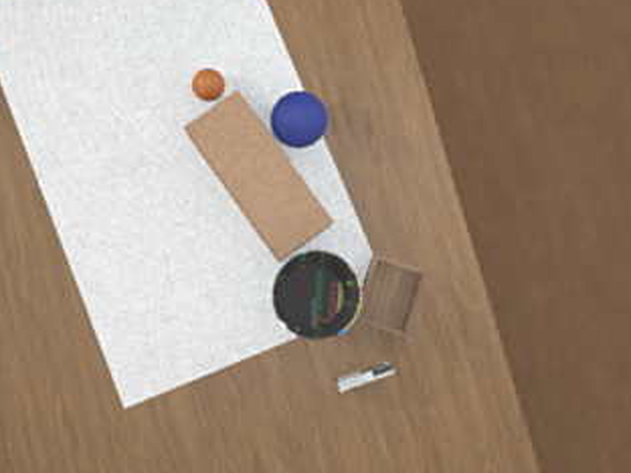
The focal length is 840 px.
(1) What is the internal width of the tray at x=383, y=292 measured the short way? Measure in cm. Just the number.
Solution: 5.3
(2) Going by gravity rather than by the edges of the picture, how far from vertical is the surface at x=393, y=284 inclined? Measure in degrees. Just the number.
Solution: 90
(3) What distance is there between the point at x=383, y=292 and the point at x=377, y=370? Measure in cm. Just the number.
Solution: 9.5
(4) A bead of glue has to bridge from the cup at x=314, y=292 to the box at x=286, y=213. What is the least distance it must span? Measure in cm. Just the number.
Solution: 0.7
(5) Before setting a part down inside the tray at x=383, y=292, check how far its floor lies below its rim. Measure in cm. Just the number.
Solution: 1.1
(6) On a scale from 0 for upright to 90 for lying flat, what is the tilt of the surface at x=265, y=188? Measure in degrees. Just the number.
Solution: 90
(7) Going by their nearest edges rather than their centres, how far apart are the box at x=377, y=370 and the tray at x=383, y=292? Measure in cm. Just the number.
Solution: 3.3
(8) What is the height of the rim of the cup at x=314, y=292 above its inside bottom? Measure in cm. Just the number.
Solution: 7.5
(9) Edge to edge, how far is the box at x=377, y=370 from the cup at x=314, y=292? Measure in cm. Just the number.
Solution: 5.6
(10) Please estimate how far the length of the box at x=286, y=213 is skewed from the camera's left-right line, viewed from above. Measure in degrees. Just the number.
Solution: 54
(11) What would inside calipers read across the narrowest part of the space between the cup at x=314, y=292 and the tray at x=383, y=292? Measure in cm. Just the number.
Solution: 1.4
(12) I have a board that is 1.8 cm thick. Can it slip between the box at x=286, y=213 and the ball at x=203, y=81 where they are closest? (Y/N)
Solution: N
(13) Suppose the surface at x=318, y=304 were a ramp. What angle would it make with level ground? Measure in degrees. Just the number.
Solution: 0
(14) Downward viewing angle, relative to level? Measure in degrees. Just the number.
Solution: 84
